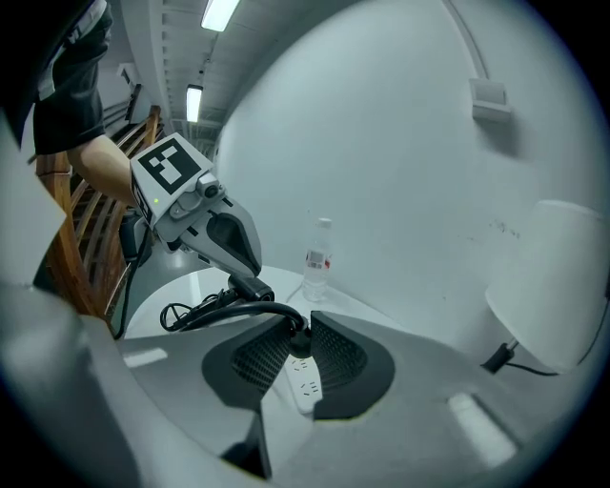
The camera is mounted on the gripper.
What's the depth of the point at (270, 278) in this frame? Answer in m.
0.460 m.
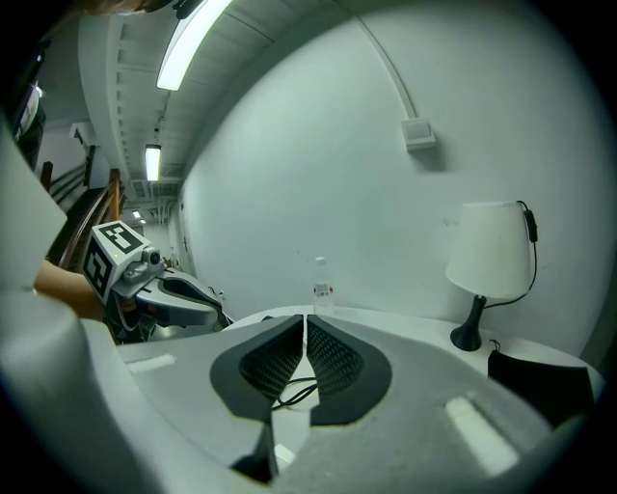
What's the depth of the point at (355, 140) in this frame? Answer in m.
0.421 m.
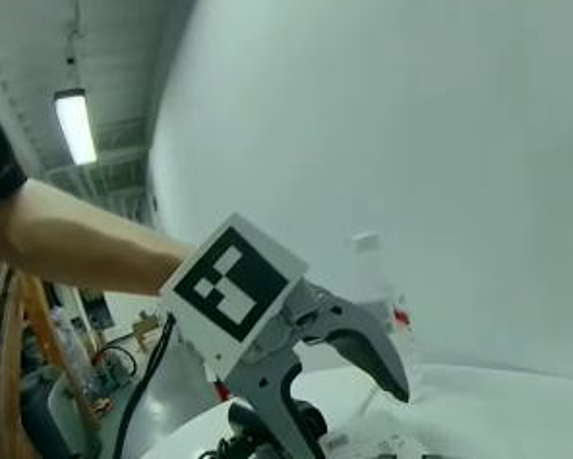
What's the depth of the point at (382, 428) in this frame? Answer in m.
0.244 m.
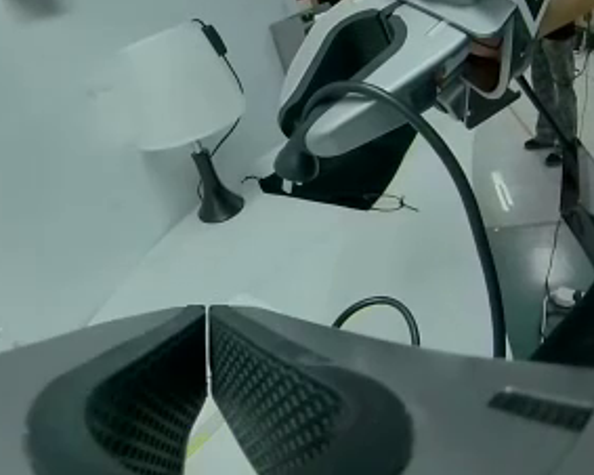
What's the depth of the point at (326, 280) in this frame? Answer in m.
0.438 m.
